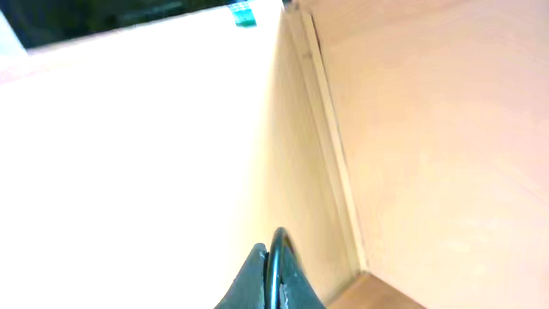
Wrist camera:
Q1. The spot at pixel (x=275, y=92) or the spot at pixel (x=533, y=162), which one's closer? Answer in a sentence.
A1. It's the spot at pixel (x=533, y=162).

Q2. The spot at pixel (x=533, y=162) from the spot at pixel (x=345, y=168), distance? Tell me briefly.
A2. Looks like 0.35 m.

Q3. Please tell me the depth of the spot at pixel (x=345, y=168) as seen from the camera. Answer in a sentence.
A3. I'd say 0.68 m.

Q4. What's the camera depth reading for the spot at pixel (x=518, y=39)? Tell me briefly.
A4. Somewhere near 0.33 m.

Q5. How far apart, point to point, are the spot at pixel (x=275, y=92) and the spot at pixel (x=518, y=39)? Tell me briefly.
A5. Around 0.37 m, point to point.

